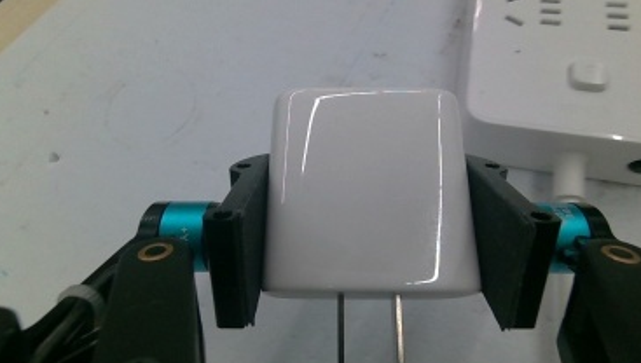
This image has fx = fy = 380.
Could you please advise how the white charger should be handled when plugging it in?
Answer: Hold the sides; keep clear of the metal contacts.
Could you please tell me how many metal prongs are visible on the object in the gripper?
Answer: There are two prongs visible.
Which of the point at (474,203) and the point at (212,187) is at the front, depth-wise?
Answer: The point at (474,203).
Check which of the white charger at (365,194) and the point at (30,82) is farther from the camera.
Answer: The point at (30,82).
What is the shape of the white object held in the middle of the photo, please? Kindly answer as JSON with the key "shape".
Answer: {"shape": "rounded square"}
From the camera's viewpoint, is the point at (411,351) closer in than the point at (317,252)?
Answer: No.
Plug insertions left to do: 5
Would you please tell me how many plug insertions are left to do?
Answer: 5 insertions
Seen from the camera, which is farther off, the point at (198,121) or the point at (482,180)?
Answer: The point at (198,121).
